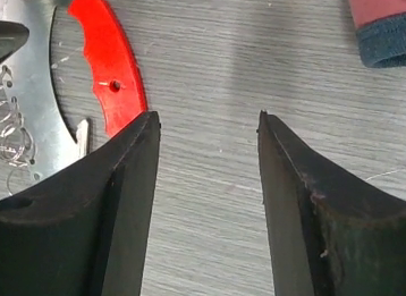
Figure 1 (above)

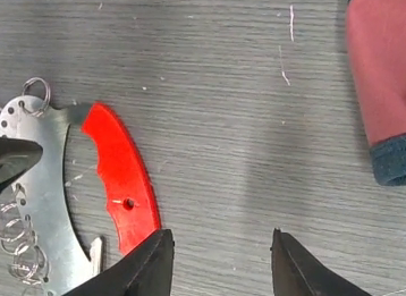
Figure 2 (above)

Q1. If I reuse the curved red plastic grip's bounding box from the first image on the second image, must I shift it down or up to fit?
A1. Down

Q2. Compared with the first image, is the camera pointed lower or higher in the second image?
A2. Higher

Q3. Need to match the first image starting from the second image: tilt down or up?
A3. Down

